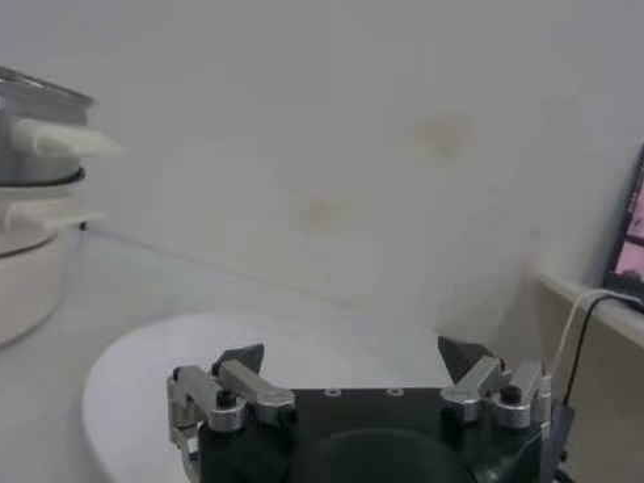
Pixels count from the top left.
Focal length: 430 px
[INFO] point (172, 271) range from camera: 65.5 centimeters.
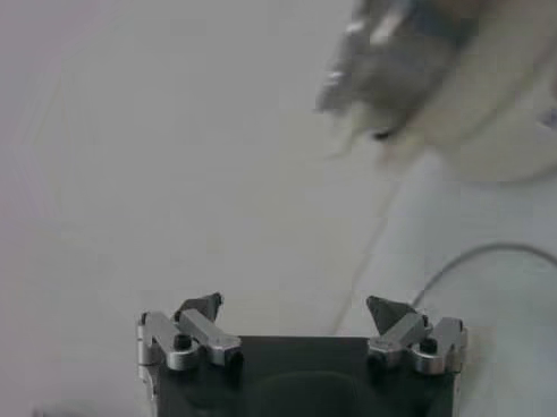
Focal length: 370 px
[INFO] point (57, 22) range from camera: 68.9 centimeters.
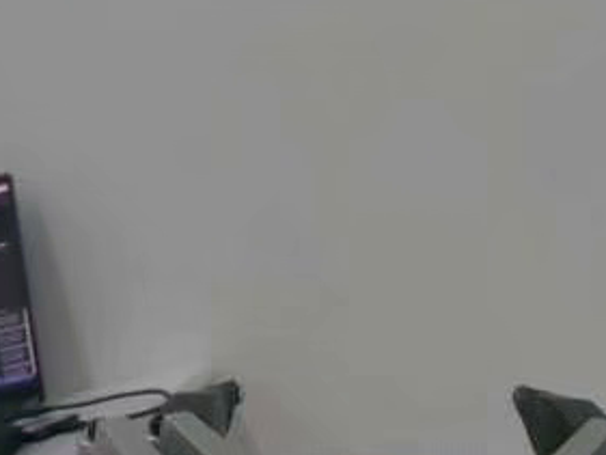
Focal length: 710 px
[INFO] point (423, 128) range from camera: 71.0 centimeters.
